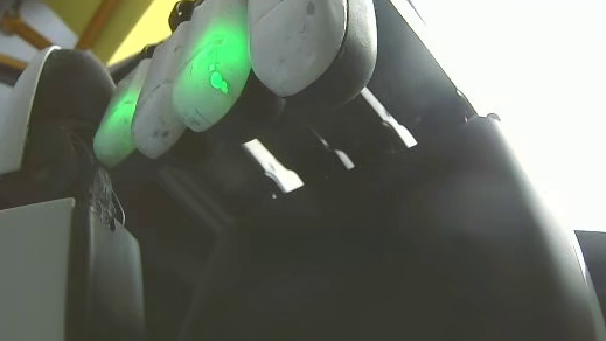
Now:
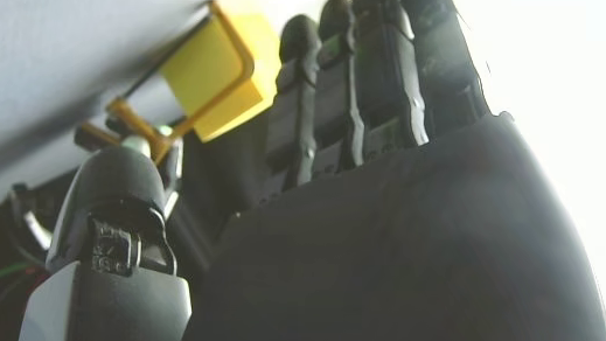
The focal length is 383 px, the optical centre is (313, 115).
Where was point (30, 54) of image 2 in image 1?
out of view
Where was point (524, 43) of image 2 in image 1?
out of view
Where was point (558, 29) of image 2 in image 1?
out of view
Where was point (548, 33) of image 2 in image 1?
out of view
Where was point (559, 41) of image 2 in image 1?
out of view
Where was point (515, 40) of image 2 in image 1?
out of view
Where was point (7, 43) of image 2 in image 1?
out of view
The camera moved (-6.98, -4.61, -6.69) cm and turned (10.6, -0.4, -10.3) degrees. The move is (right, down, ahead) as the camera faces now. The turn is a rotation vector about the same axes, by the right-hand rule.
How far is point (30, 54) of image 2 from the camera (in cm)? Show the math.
In image 1: out of view, so can't triangulate
Depth by eye ≈ 26.6 cm
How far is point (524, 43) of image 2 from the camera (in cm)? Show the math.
In image 1: out of view, so can't triangulate
Depth by eye ≈ 65.9 cm
